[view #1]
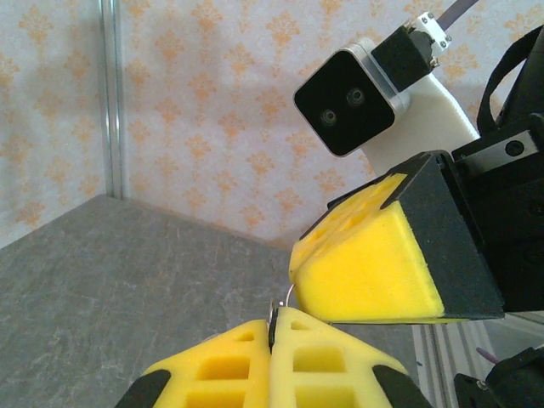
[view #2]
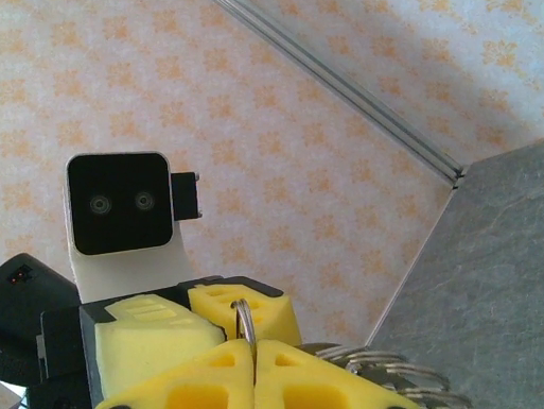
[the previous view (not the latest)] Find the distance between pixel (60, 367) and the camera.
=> Roughly 40.5 cm from the viewpoint.
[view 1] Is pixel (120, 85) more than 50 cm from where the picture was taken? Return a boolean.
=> true
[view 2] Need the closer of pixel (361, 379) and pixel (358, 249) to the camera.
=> Going with pixel (361, 379).
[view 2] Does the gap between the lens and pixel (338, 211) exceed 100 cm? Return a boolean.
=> false
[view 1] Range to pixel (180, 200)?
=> Its depth is about 78.0 cm.
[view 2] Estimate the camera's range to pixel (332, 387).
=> Looks like 7.1 cm.
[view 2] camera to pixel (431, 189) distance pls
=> About 89.2 cm.
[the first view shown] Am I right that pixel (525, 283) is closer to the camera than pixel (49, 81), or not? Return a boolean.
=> true
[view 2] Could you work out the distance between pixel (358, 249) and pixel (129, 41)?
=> 60.4 cm or so.
